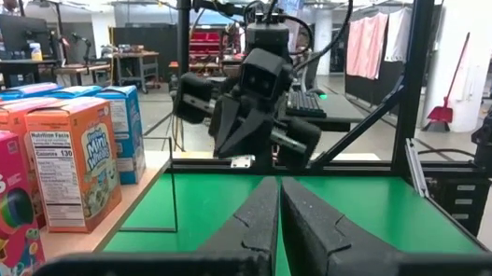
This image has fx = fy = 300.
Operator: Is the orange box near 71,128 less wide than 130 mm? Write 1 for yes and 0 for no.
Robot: 1
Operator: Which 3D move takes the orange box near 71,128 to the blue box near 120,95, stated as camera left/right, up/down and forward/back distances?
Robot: 5 mm to the right, 43 mm up, 94 mm forward
